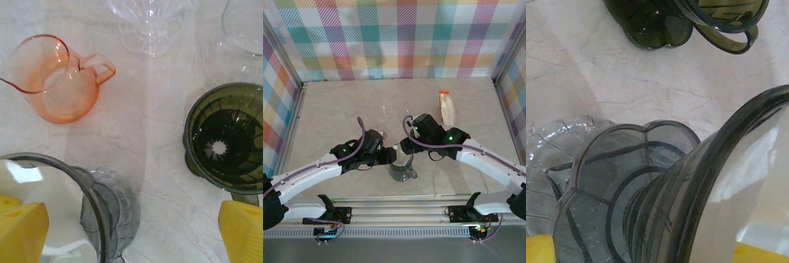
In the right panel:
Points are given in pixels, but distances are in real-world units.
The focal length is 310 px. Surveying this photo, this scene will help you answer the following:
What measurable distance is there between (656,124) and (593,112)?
0.334 ft

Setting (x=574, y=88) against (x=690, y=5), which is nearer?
(x=690, y=5)

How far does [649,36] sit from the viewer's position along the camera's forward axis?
25.7cm

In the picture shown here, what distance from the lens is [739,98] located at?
0.346m

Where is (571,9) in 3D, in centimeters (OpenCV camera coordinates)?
(-6.4, -9.2, 22.5)

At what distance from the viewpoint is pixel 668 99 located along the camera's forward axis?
28.3cm

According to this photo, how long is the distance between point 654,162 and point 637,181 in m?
0.013

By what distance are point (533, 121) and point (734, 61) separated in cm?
22.6

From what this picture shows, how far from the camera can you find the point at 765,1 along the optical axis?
9.15 inches

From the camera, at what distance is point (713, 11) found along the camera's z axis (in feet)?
0.825

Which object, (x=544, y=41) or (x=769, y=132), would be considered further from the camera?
(x=544, y=41)

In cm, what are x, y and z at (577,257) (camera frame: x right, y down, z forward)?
(-3.2, 5.1, 12.0)

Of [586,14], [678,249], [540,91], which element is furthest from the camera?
[586,14]

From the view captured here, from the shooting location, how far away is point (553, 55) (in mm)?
216

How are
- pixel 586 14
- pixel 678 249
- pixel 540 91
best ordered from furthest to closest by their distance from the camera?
pixel 586 14
pixel 540 91
pixel 678 249

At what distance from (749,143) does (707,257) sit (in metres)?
0.026

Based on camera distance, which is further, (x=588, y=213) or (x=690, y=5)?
(x=690, y=5)

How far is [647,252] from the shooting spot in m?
0.077

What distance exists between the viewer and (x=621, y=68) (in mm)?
252

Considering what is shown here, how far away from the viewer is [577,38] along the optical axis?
22.8cm

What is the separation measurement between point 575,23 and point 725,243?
0.684 feet

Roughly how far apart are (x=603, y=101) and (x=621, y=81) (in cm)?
2.3

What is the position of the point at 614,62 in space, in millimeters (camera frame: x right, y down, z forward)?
(-35, -56, 248)
